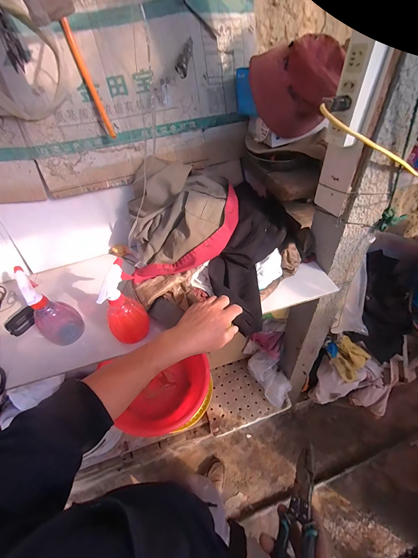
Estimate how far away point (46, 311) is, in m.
0.48
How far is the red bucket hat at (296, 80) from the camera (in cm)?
58.1
